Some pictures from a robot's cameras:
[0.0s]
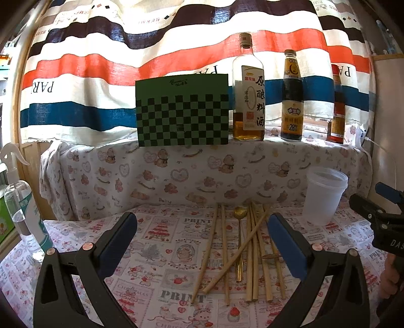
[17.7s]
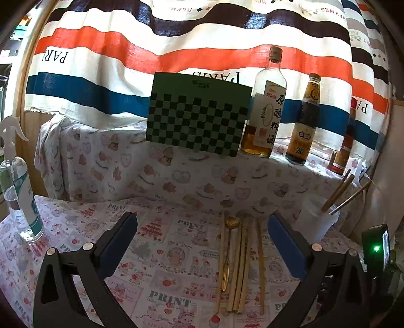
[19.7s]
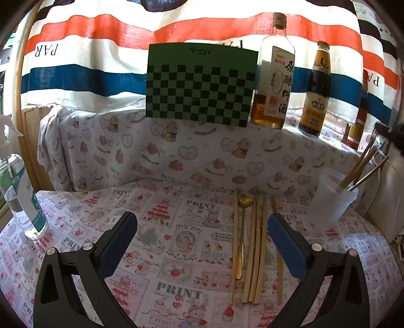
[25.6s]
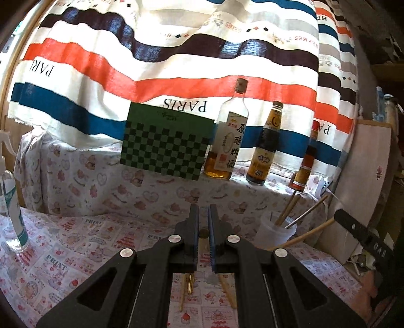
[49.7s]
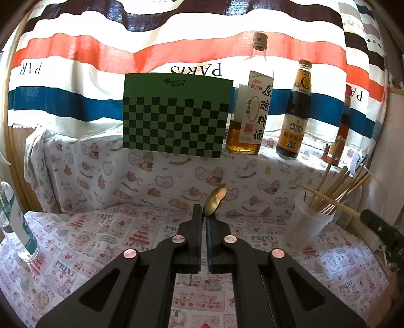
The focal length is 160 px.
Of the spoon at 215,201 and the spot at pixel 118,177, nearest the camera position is the spoon at 215,201.
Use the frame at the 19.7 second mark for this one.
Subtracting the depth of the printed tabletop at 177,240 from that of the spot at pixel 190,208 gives 65mm.
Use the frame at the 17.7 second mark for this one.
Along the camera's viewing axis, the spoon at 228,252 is 242mm out.
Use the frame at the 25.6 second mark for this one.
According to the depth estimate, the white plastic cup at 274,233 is 293mm from the camera.
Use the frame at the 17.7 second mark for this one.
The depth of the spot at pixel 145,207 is 318mm.
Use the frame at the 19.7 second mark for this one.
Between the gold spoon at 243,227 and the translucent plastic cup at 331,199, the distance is 173mm.
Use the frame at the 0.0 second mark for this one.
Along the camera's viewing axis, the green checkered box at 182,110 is 261mm out.
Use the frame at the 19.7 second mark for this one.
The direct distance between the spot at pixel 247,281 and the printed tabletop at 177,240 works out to 116mm.
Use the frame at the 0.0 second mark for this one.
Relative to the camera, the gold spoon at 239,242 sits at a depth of 231mm.
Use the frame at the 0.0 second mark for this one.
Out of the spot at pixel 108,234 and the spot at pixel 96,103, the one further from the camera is the spot at pixel 96,103.
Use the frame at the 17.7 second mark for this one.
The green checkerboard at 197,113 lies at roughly 254mm from the camera.
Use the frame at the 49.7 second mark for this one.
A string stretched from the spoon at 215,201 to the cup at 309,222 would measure 231mm.
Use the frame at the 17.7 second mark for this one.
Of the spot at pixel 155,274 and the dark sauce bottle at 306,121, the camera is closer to the spot at pixel 155,274.
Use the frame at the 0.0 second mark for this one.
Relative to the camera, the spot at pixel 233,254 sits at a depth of 208mm.
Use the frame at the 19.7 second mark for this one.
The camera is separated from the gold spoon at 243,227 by 240mm.
